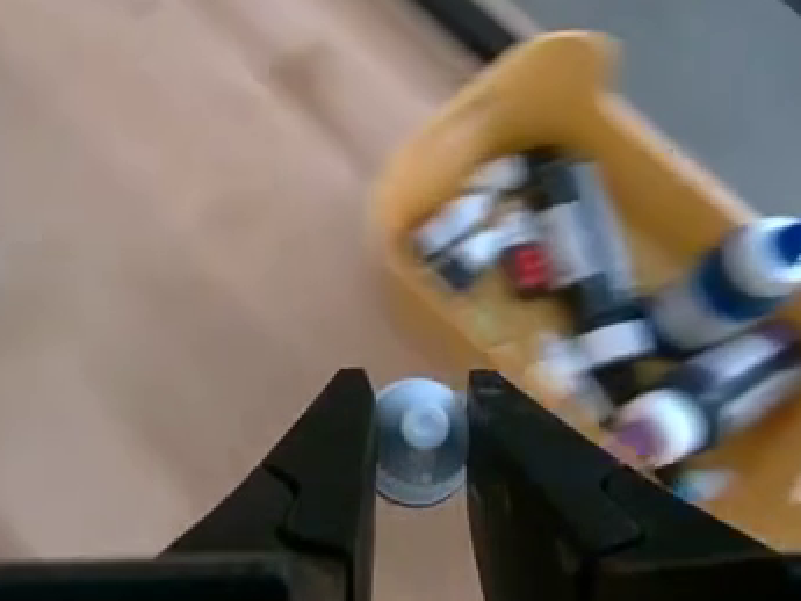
Operator: Would nudging the camera rightward bring the white cap located at (660, 430) closer to the middle of the view?
Robot: yes
Operator: After flipping this image so left swaps with right, is the white cap located at (660, 430) on the right or left?
Robot: left
